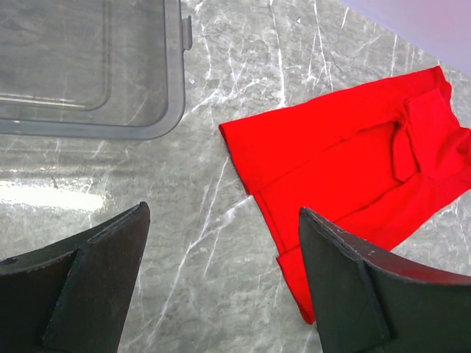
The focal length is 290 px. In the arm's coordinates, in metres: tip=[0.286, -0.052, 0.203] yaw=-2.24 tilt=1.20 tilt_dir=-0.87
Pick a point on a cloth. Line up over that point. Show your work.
Cloth: at (372, 154)
Where the gripper would land: (148, 235)
Error right in the image ≈ 0.367 m
Error up in the image ≈ 0.155 m
Image right, in the arm's axes = (cos(yaw), sin(yaw)) = (cos(-2.24), sin(-2.24)) = (-0.620, -0.784)
Image up, in the arm's axes = (-sin(yaw), cos(yaw)) = (0.784, -0.620)
Move = error right · image right + error up · image up = 0.367 · (-0.620, -0.784) + 0.155 · (0.784, -0.620) = (-0.106, -0.384) m
Goal = tip + move = (0.286, -0.052) + (-0.106, -0.384) = (0.180, -0.436) m
Distance to move = √((-0.106)² + (-0.384)²) = 0.398 m
Already lined up (within 0.02 m)? 0.398 ≥ 0.02, so no
